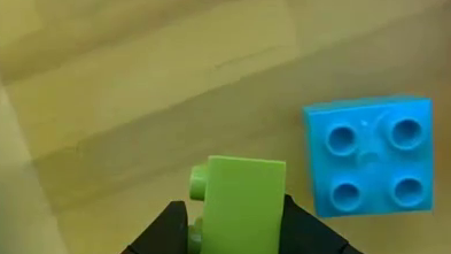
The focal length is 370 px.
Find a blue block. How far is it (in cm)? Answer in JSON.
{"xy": [371, 153], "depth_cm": 10.1}
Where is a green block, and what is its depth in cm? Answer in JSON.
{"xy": [240, 222], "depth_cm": 9.0}
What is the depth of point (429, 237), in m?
0.127
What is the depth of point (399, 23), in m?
0.114
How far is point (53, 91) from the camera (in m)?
0.142
